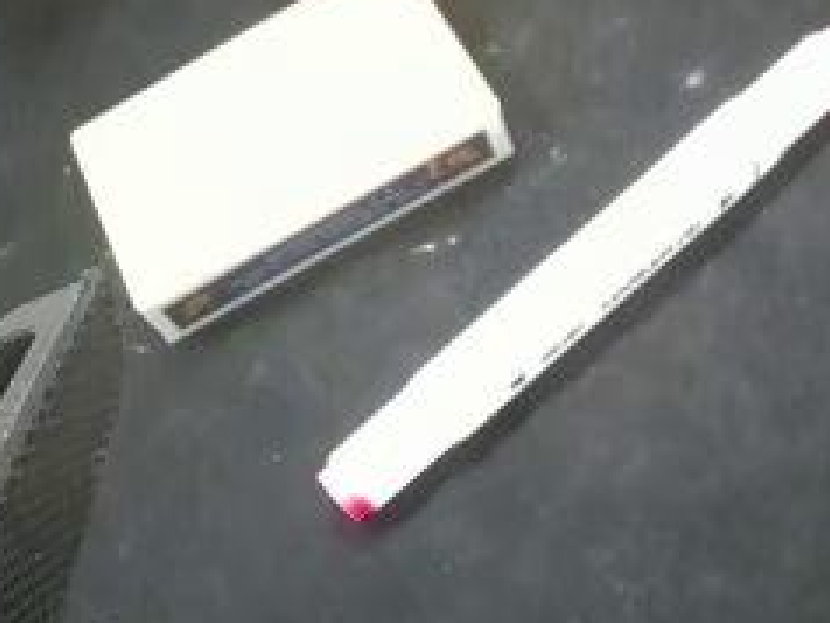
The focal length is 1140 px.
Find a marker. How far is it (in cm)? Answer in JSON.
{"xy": [597, 274], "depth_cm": 23.9}
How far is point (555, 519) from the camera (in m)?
0.232
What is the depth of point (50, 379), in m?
0.107
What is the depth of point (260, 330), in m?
0.270
